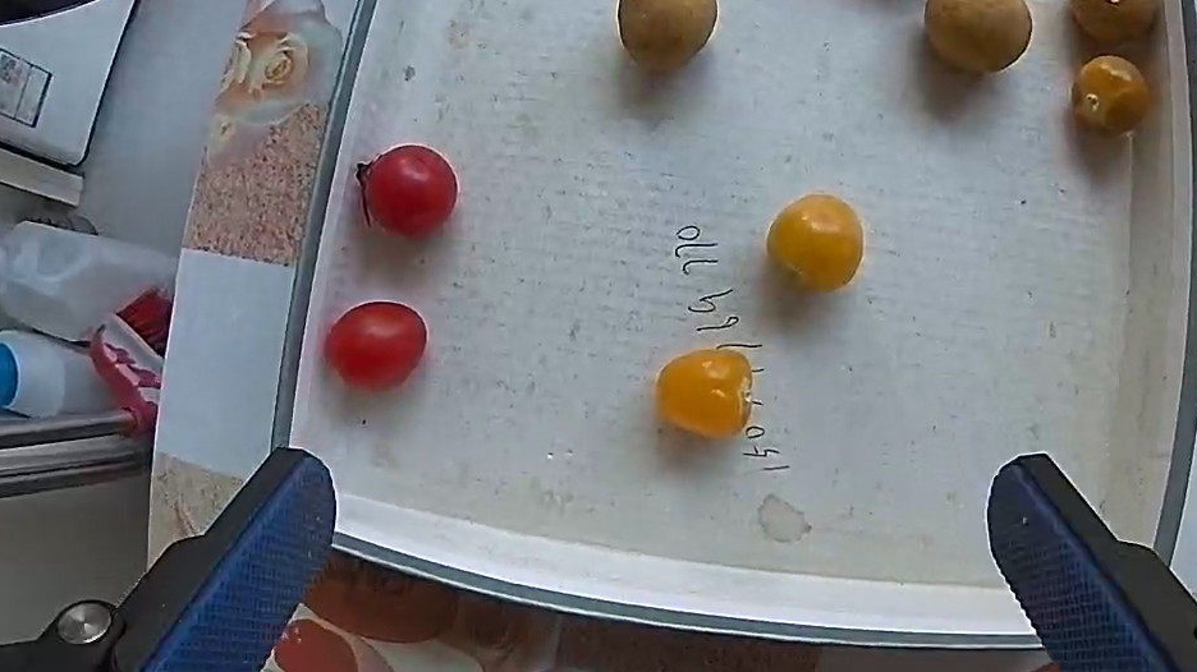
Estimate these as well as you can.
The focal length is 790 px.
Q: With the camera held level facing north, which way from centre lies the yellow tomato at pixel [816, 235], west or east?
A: east
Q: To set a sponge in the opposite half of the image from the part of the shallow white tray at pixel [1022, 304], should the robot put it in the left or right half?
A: left
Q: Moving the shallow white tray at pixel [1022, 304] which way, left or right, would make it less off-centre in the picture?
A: left
